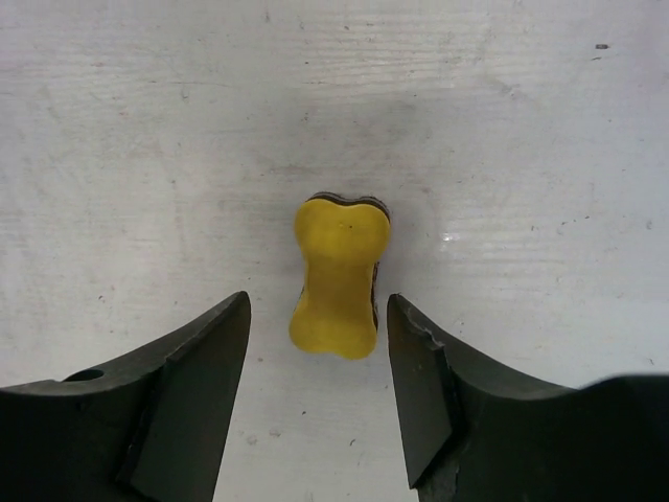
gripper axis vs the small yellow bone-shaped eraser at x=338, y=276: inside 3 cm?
Yes
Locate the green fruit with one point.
I don't see a green fruit.
